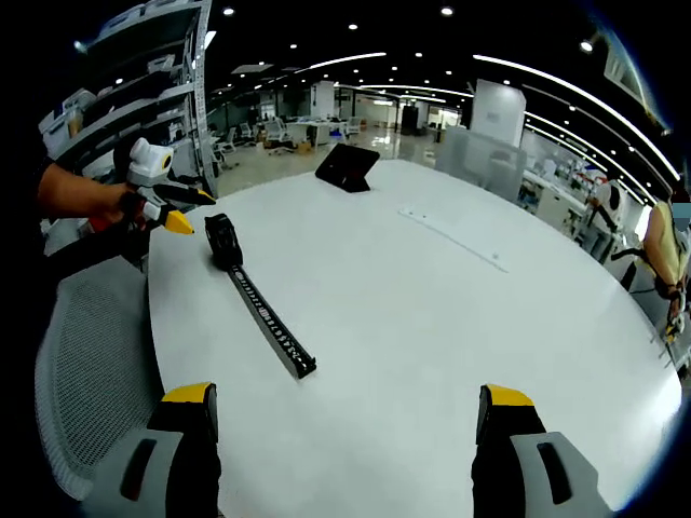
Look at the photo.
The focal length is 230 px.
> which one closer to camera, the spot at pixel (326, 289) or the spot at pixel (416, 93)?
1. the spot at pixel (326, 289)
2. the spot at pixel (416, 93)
1
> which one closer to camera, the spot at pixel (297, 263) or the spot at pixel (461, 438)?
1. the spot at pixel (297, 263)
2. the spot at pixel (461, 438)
2
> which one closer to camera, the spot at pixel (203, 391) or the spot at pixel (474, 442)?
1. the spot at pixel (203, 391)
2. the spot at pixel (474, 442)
1
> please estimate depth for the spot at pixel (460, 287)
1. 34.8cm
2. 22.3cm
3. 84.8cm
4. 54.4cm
1
